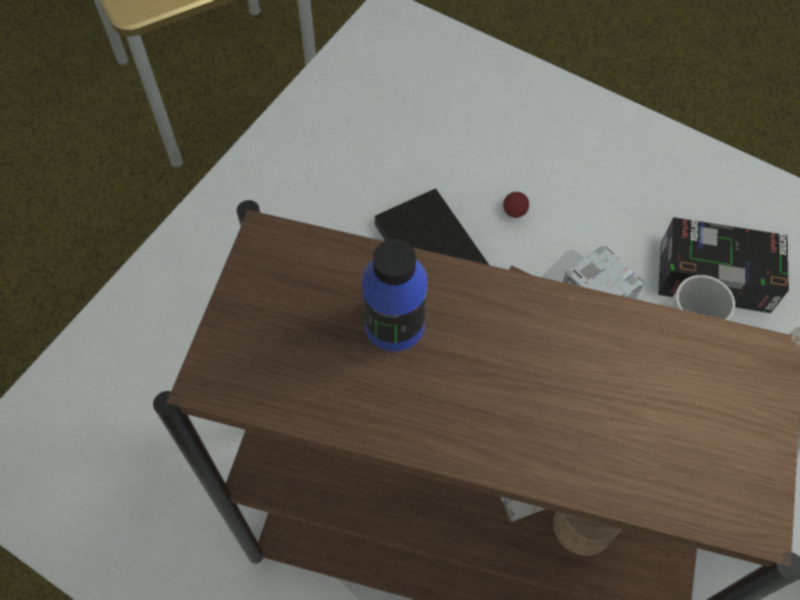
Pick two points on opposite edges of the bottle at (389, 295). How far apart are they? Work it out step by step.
Actual size ≈ 4.4 cm
Endpoints: (363, 295), (425, 295)
Size in the image = 425 − 363 = 62 px
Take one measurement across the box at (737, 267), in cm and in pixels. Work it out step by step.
Actual size ≈ 17.3 cm
Endpoints: (660, 255), (788, 275)
Size in the image = √((788 − 660)² + (275 − 255)²) = 130 px
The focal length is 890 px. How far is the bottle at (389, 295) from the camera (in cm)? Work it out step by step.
Depth = focal length × actual size / size in the image = 890 × 4.4 / 62 = 63.2 cm
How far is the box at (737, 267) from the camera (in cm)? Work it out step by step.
Depth = focal length × actual size / size in the image = 890 × 17.3 / 130 = 118.4 cm
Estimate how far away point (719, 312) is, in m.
1.228
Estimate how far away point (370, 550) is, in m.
1.100
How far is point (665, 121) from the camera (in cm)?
144.8
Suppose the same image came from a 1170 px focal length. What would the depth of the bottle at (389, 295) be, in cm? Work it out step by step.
Depth = focal length × actual size / size in the image = 1170 × 4.4 / 62 = 83.0 cm
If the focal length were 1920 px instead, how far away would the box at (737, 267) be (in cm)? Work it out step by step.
Depth = focal length × actual size / size in the image = 1920 × 17.3 / 130 = 255.5 cm
